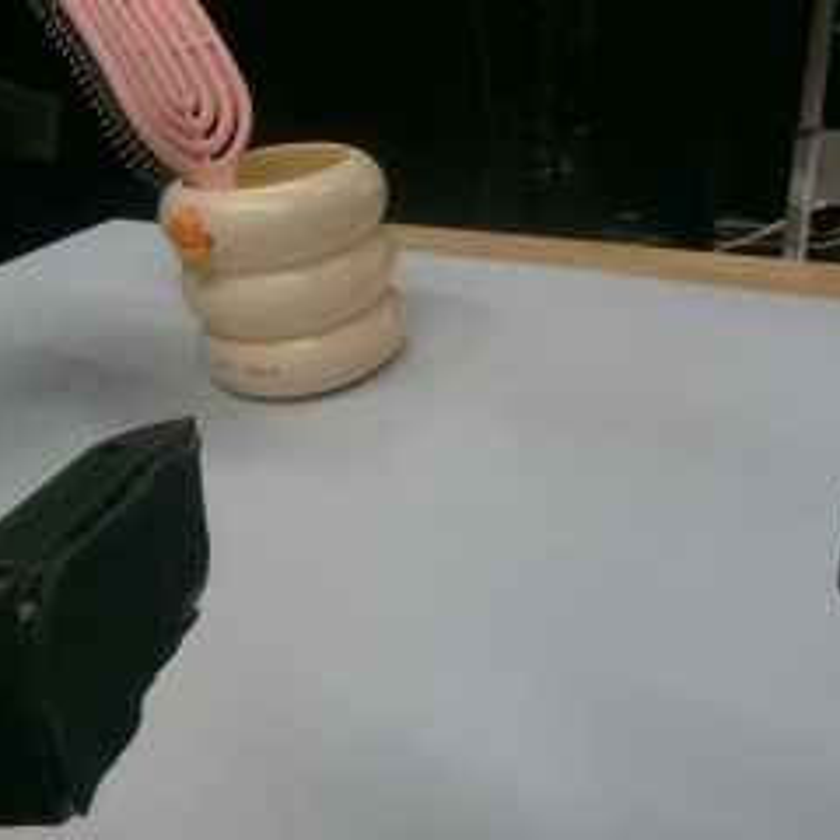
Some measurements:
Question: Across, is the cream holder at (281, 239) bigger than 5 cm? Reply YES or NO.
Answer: YES

